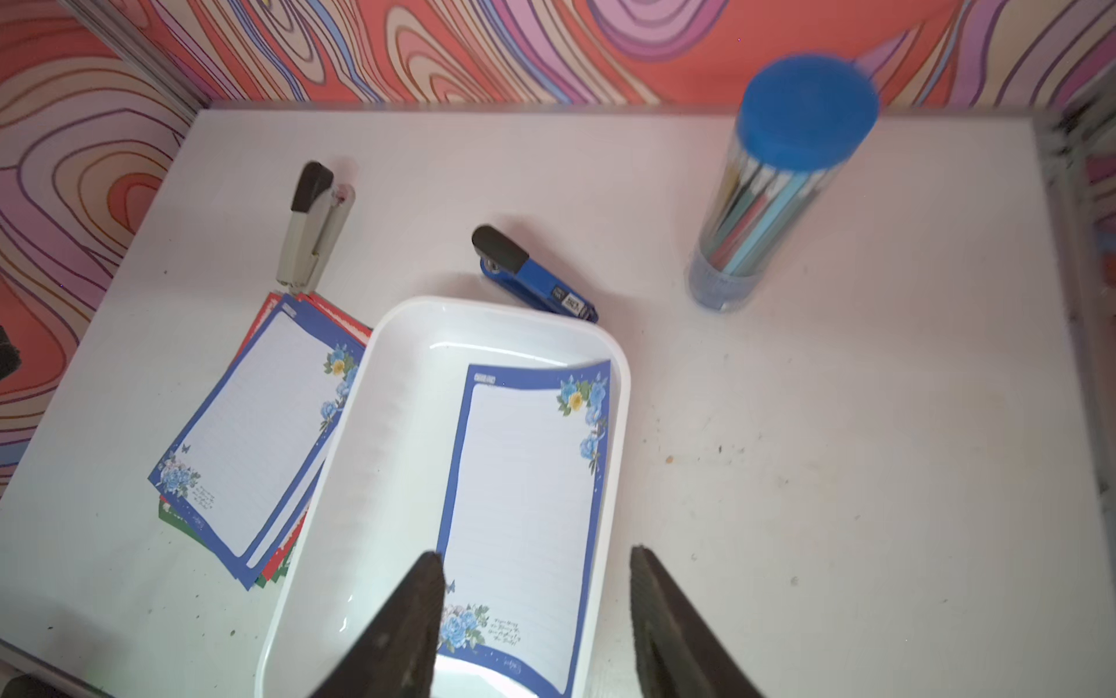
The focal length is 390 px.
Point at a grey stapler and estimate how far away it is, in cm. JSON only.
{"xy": [323, 202], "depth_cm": 49.5}
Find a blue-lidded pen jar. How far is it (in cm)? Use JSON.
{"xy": [808, 114], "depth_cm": 21.8}
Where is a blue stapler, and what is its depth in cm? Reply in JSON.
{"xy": [509, 265], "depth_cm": 40.3}
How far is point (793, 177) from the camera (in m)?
0.223
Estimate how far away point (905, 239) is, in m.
0.389
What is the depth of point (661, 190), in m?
0.456
